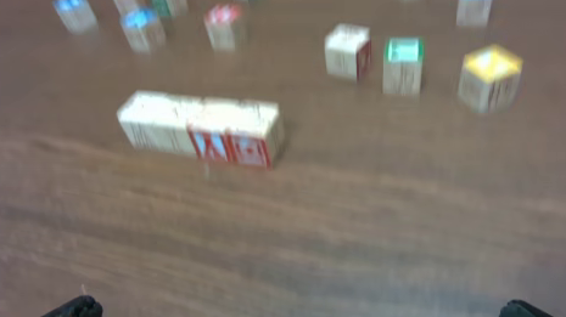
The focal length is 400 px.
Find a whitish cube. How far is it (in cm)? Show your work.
Pixel: (489, 79)
Endpoints: (461, 73), (517, 84)
Apparent span = √((517 − 461)² + (84 − 73)²) = 57 px
Actual span ≈ 3.9 cm
Depth = focal length × actual span / apparent span = 400 × 3.9 / 57 = 27.4 cm
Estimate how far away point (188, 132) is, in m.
0.278
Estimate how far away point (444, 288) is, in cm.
20.0
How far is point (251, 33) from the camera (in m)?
0.431
